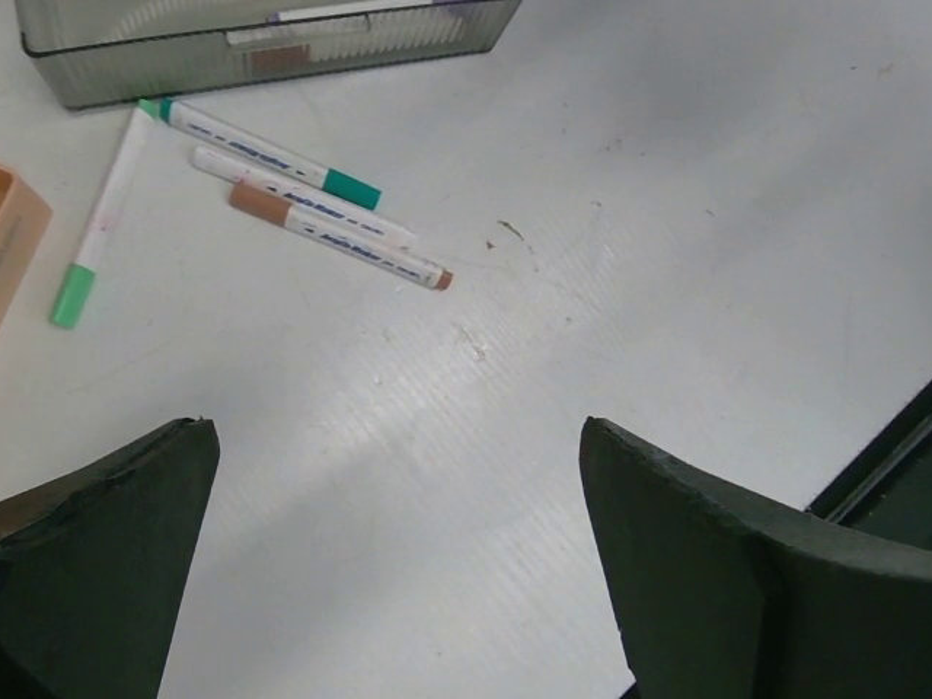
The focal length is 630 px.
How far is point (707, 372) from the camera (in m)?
0.37
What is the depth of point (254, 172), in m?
0.33
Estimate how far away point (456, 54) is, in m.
0.36
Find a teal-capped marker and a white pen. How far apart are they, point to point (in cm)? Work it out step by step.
Teal-capped marker: at (184, 117), depth ≈ 32.7 cm
White pen: at (222, 166), depth ≈ 33.0 cm
Offset across the image ≈ 3.2 cm
Depth offset = 33.0 - 32.7 = 0.3 cm
Straight-line distance = √(offset across the image² + depth offset²) = √(3.2² + 0.3²) = 3.2 cm
